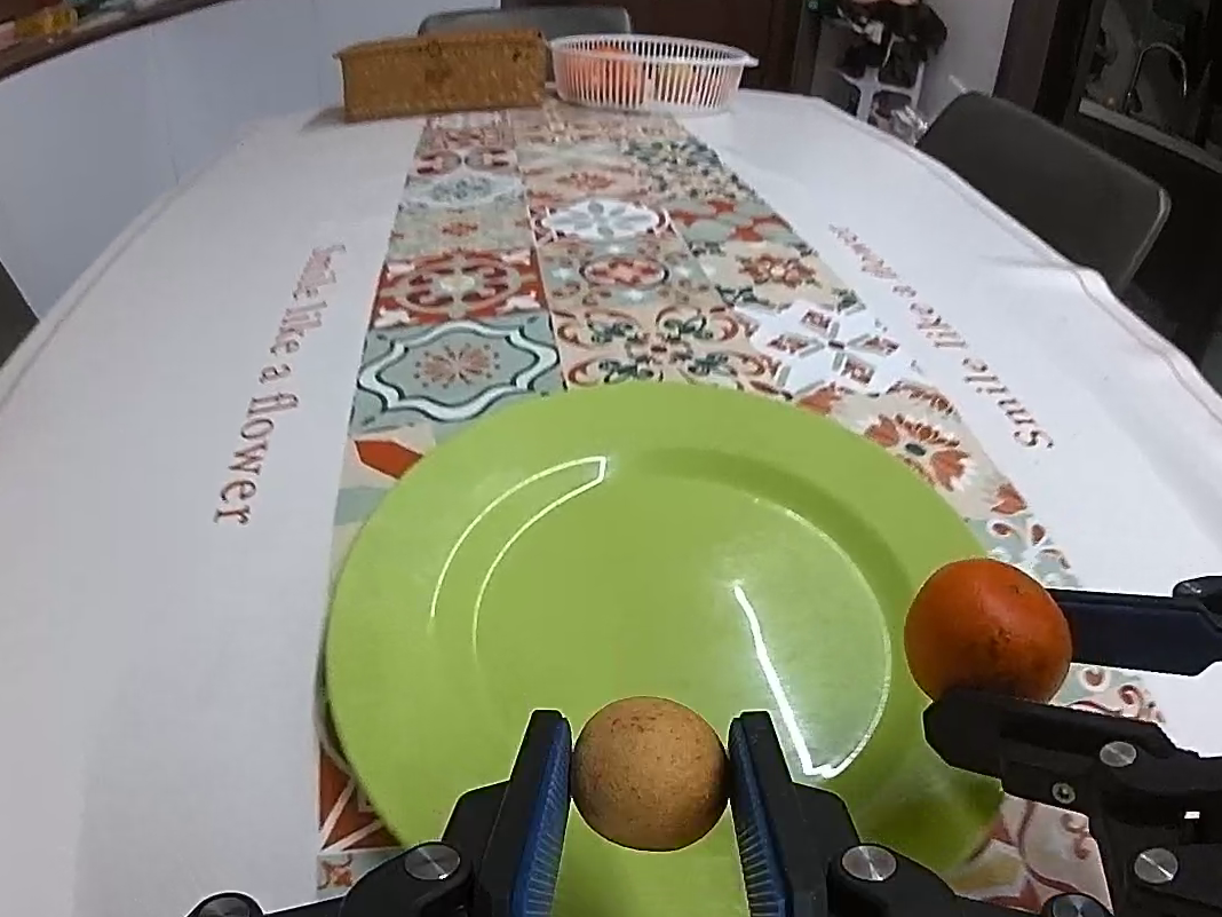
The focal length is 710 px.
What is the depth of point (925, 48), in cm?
152.3
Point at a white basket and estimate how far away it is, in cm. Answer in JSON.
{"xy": [615, 71], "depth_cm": 70.2}
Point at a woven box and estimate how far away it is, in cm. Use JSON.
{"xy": [450, 71], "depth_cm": 67.6}
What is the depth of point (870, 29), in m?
1.479
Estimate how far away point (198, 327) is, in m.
0.348
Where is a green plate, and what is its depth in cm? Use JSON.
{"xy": [723, 552], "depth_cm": 24.6}
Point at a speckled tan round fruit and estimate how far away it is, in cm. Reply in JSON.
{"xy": [647, 774], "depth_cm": 10.7}
